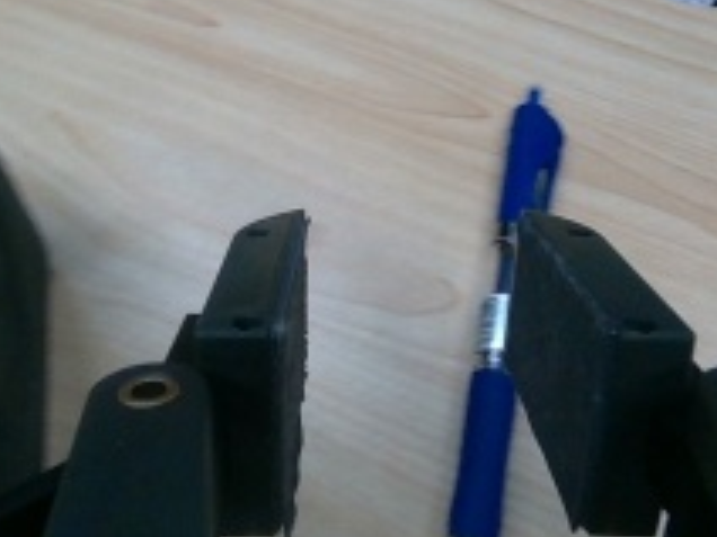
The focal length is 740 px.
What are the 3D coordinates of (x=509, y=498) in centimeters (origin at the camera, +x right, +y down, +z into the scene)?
(3.4, 5.2, 17.0)

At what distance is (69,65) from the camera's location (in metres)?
0.241

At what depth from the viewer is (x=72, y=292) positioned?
198 millimetres

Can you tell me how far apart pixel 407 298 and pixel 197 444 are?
5.33 inches

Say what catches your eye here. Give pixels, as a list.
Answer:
- blue pen [492, 346]

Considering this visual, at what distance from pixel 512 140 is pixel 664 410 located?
146mm

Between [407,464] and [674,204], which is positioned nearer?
[407,464]

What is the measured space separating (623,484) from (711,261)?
0.464 feet

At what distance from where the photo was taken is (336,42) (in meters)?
0.244

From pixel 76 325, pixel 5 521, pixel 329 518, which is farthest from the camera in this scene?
pixel 76 325

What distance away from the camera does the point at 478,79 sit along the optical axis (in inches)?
9.24

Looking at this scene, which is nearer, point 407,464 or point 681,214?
point 407,464

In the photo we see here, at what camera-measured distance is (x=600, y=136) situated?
0.730 feet

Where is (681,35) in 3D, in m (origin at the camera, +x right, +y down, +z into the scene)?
(0.107, -0.077, 0.243)

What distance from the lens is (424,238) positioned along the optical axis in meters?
0.205

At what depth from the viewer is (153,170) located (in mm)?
218

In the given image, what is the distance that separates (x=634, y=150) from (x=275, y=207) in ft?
0.352

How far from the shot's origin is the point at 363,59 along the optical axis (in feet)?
0.788
